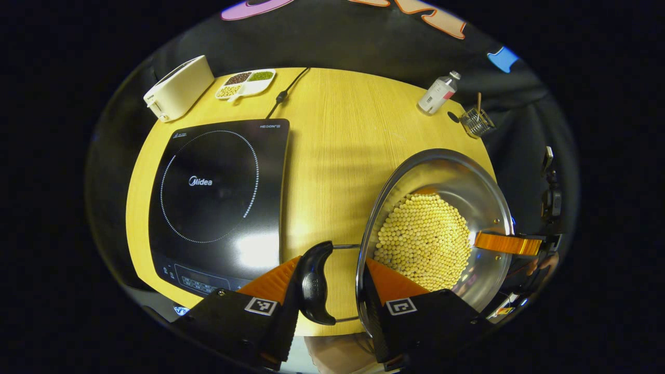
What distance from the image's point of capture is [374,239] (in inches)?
6.72

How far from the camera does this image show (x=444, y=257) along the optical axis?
6.69 inches

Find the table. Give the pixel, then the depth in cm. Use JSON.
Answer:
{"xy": [337, 156], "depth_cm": 29.2}

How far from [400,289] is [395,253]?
9.4cm

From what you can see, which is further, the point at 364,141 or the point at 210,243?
the point at 364,141

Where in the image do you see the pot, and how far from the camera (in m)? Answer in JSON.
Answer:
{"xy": [441, 228], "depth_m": 0.184}

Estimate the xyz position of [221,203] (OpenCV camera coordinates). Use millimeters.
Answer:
(-154, 18, 194)

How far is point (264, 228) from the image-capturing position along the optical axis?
197mm

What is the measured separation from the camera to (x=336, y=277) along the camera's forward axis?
0.748 feet

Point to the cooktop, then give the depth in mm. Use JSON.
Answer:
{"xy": [218, 200], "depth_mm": 194}

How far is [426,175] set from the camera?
0.545 feet

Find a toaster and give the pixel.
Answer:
(179, 87)

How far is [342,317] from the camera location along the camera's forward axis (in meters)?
0.207

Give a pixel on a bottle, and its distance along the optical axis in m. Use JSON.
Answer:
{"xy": [439, 93], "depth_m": 0.271}

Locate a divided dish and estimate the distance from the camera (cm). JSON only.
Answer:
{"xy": [245, 83], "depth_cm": 30.2}

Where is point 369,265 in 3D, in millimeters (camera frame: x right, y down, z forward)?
(29, 66, 118)

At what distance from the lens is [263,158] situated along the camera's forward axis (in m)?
0.219

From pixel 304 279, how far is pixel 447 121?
566 mm

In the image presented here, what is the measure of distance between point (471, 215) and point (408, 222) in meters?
0.122

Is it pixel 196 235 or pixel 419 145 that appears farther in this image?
pixel 419 145

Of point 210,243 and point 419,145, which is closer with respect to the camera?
point 210,243

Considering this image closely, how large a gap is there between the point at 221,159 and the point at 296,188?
0.134 m

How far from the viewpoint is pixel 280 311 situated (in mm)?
60
